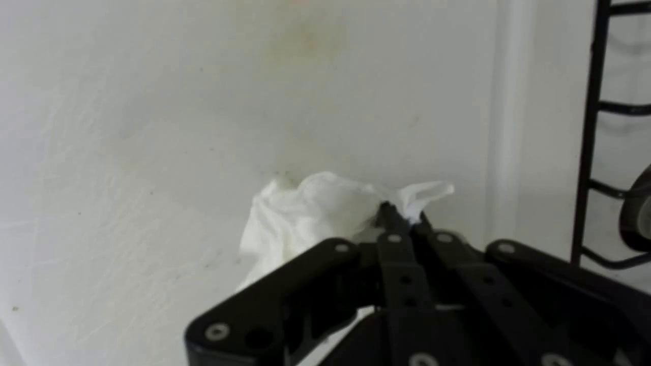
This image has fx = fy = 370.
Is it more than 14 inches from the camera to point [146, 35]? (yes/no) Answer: no
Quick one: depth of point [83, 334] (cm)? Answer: 18.4 centimeters
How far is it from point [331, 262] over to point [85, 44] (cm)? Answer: 12.2 centimeters
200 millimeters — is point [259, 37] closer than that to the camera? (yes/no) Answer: yes
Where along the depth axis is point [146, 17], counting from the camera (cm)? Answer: 14.0 centimeters
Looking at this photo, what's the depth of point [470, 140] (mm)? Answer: 190 millimeters
